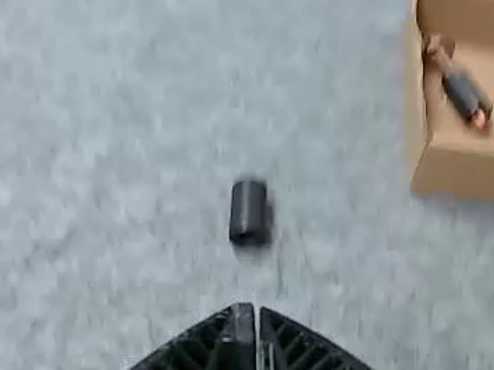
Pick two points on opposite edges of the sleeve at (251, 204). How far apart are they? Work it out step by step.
Real size ≈ 3.5 cm
Endpoints: (251, 177), (251, 246)
Size in the image = 246 − 177 = 69 px
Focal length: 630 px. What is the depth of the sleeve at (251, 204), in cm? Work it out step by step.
Depth = focal length × real size / size in the image = 630 × 3.5 / 69 = 32.0 cm
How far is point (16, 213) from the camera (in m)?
0.33
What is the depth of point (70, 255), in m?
0.31
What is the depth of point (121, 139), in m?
0.37
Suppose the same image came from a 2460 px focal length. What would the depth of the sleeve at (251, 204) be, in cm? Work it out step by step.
Depth = focal length × real size / size in the image = 2460 × 3.5 / 69 = 124.8 cm
